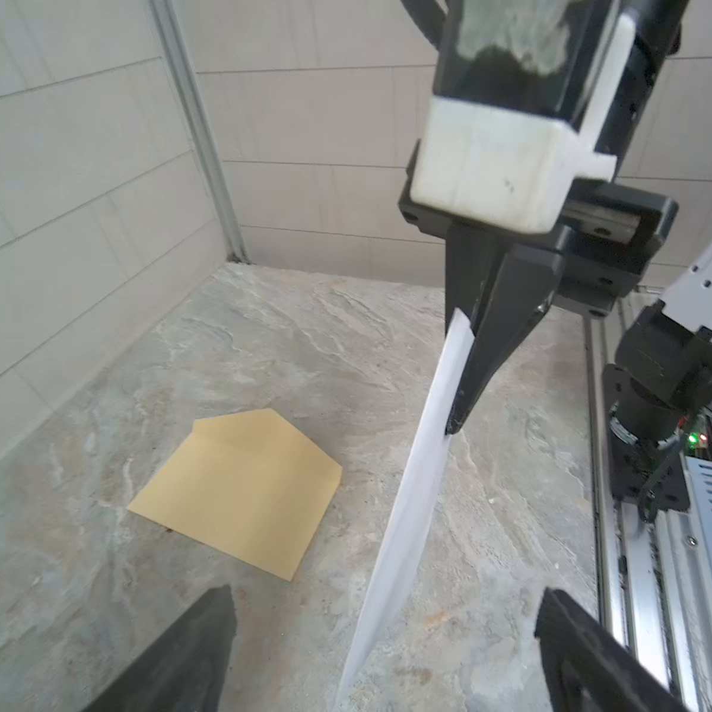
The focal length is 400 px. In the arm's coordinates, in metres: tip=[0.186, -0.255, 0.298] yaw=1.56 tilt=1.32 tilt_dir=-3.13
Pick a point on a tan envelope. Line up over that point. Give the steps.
Tan envelope: at (235, 487)
Where the gripper would land: below the picture
Error right in the picture: about -0.197 m
Error up in the picture: about 0.239 m
Picture right, in the arm's axes = (cos(yaw), sin(yaw)) = (cos(1.56), sin(1.56)) = (0.011, 1.000)
Picture up, in the arm's axes = (-sin(yaw), cos(yaw)) = (-1.000, 0.011)
Move = error right * picture right + error up * picture up = -0.197 * (0.011, 1.000) + 0.239 * (-1.000, 0.011) = (-0.241, -0.194) m
Goal = tip + move = (0.186, -0.255) + (-0.241, -0.194) = (-0.055, -0.449) m
Distance to move = sqrt((-0.241)^2 + (-0.194)^2) = 0.309 m
Already lined up (within 0.02 m)? 0.309 >= 0.02, so no
